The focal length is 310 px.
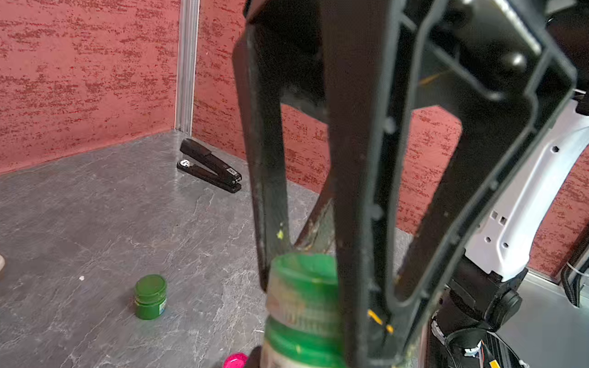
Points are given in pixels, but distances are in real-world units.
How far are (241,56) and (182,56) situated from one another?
0.84 metres

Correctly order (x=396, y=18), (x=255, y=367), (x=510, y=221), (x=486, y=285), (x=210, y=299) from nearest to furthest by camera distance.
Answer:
(x=396, y=18) < (x=255, y=367) < (x=510, y=221) < (x=486, y=285) < (x=210, y=299)

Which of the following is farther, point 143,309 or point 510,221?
point 143,309

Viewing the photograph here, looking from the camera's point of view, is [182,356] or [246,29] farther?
[182,356]

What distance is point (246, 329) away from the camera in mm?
396

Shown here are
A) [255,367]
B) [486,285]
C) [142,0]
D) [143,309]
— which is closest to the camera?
[255,367]

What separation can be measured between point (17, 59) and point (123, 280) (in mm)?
403

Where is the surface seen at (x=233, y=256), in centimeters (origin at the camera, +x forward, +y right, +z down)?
(50.3, -9.5, 10.9)

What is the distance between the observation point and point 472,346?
391 millimetres

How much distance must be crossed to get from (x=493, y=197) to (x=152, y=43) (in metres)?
0.84

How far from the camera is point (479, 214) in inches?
2.63

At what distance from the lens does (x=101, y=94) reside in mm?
688

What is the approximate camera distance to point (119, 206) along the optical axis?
1.803ft

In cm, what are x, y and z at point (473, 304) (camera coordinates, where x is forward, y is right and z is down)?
(35.5, 21.7, 13.6)

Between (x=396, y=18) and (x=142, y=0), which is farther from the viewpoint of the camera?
(x=142, y=0)

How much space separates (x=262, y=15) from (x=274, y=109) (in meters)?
0.03

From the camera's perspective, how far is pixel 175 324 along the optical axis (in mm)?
385

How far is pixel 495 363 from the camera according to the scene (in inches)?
16.21

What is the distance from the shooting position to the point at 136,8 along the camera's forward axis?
27.17 inches

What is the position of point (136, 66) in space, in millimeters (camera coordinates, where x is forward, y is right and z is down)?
(739, -356, -252)

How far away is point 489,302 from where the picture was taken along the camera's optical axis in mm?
337

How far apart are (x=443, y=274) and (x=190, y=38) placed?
2.925 feet

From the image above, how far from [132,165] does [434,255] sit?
704mm
